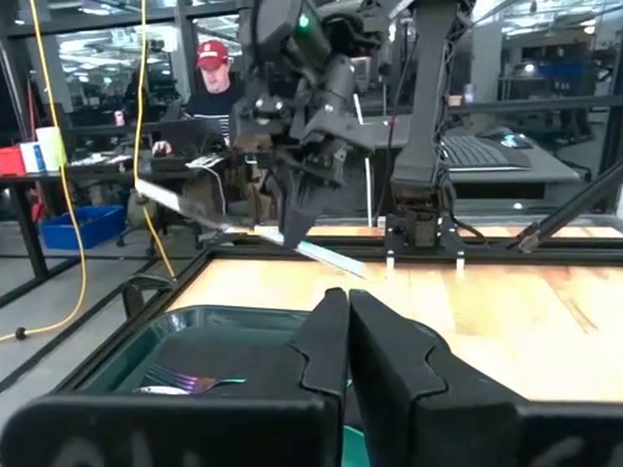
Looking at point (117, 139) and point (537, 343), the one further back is point (117, 139).
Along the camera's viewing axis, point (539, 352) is 46 centimetres out.
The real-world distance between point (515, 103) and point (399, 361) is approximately 379 centimetres.
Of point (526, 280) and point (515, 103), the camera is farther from point (515, 103).
